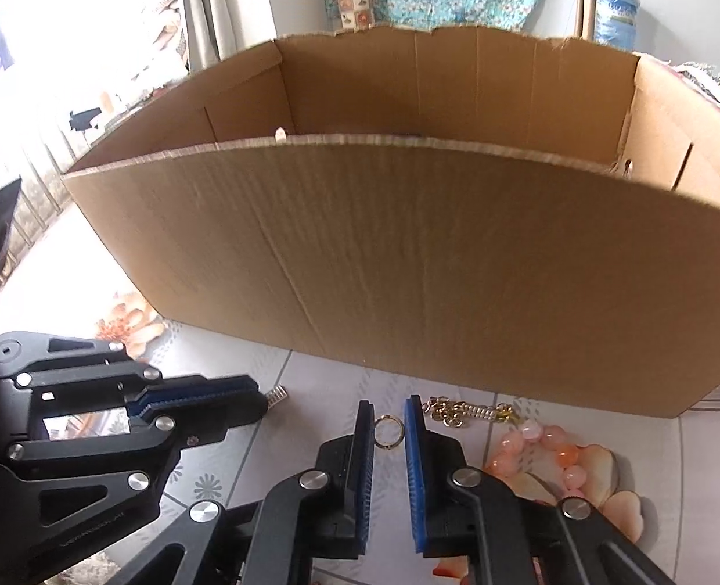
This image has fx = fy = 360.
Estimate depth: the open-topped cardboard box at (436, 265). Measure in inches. 3.6 in.
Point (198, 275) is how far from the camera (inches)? 5.5 in.
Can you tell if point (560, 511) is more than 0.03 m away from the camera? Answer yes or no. Yes.
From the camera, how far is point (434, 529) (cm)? 6.4 cm.
